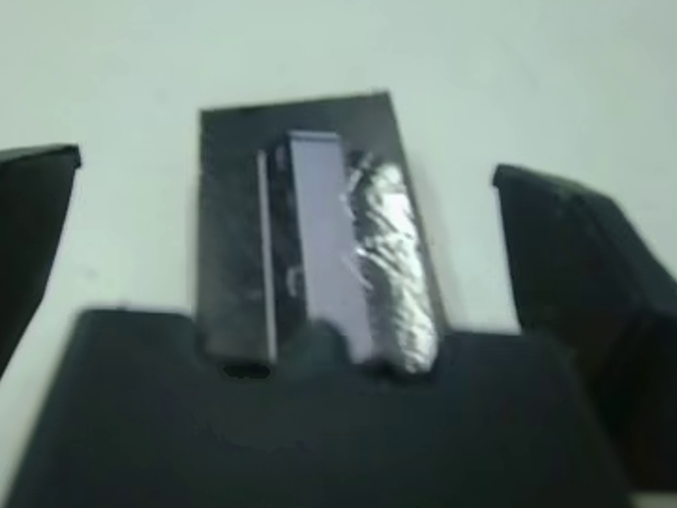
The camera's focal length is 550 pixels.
Along the camera's viewing axis, the point at [287, 25] is 0.22 m out.
The distance of the point at [516, 150] from the point at [287, 25] is about 0.10 m.
Seen from the camera, of the point at [177, 210] and the point at [340, 21] the further one is the point at [340, 21].
Measured in 3D, the distance from the point at [276, 29] to the point at [177, 210] is 0.09 m.
The distance separating the point at [441, 233] and the point at [664, 156] is roughly 0.08 m.
The image puts the point at [664, 156] at a depth of 0.18 m.
